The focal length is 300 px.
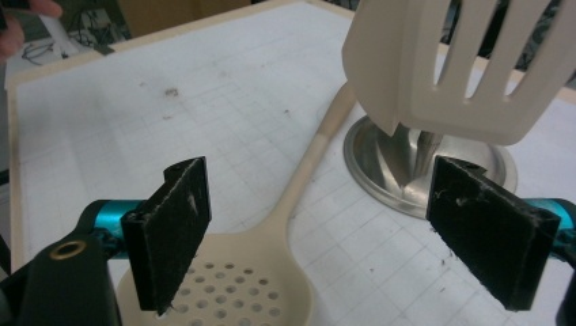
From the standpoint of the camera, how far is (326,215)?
231 mm

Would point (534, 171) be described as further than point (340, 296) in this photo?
Yes

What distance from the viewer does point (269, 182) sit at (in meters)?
0.259

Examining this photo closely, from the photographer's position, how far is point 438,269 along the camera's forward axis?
7.71 inches

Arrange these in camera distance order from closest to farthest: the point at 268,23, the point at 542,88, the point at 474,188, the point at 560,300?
the point at 474,188 < the point at 542,88 < the point at 560,300 < the point at 268,23

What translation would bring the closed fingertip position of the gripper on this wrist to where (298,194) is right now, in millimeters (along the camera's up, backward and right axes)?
(-19, -120, -1)

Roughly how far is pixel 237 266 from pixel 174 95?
0.841ft

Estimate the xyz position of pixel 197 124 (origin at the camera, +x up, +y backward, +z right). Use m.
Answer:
(0.042, -0.324, -0.100)

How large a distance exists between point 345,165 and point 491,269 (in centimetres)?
20.1

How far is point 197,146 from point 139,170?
0.192 feet

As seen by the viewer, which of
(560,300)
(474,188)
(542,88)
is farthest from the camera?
(560,300)

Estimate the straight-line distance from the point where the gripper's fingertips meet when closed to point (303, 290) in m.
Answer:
0.092

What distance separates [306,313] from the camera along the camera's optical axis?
15.6 centimetres

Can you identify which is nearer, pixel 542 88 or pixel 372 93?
pixel 542 88

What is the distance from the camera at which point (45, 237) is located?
0.231 m

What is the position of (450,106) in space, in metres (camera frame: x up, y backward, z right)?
(0.030, -0.158, 0.087)

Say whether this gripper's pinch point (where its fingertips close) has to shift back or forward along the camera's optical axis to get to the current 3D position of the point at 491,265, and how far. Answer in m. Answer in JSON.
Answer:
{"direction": "back", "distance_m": 0.043}

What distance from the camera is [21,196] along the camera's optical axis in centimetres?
26.5

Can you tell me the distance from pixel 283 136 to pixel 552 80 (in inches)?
8.23

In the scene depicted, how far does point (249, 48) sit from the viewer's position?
456mm

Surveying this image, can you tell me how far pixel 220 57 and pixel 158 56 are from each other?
101mm

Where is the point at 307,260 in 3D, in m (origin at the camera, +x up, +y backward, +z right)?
(-0.068, -0.206, 0.013)

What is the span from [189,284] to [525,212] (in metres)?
0.165

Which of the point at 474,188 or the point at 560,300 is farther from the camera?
the point at 560,300

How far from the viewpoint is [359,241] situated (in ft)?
0.702

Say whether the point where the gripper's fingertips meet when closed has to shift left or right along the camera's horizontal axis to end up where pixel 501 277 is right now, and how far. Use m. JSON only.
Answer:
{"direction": "right", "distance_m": 0.039}

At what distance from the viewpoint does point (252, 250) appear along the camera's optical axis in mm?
203
